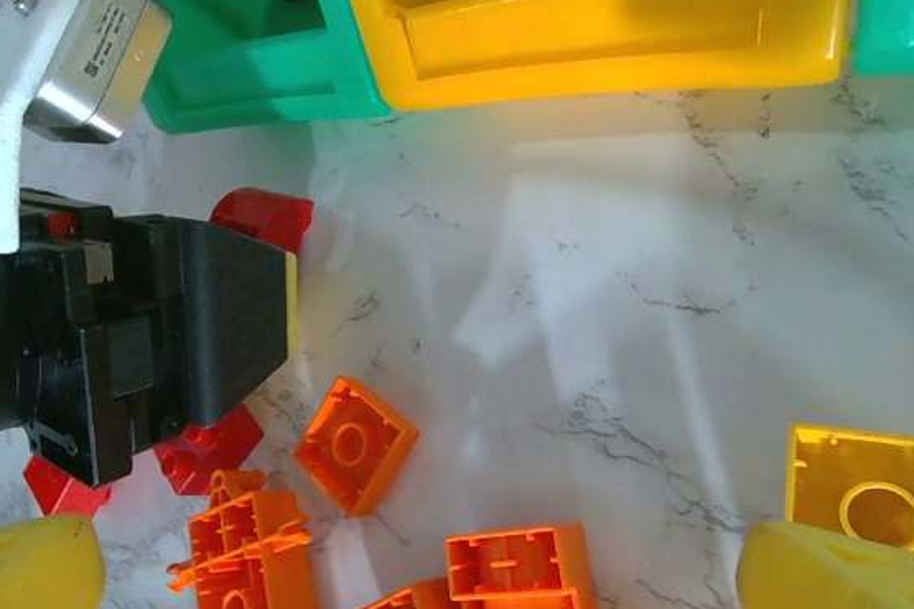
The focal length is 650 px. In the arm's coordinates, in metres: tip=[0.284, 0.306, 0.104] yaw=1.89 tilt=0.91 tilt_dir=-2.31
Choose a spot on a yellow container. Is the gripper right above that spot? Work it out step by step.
Yellow container: pixel (484, 2)
Spot straight below the gripper: (611, 541)
Error right in the image ≈ -0.004 m
Error up in the image ≈ 0.131 m
Image right, in the arm's axes = (cos(yaw), sin(yaw)) = (cos(1.89), sin(1.89)) = (-0.314, 0.949)
Image up, in the arm's axes = (-sin(yaw), cos(yaw)) = (-0.949, -0.314)
Move = error right × image right + error up × image up = -0.004 × (-0.314, 0.949) + 0.131 × (-0.949, -0.314) = (-0.123, -0.045) m
Goal = tip + move = (0.284, 0.306) + (-0.123, -0.045) = (0.161, 0.261) m
Length of the move = √((-0.123)² + (-0.045)²) = 0.131 m
Lined up (within 0.02 m)? 0.131 ≥ 0.02, so no
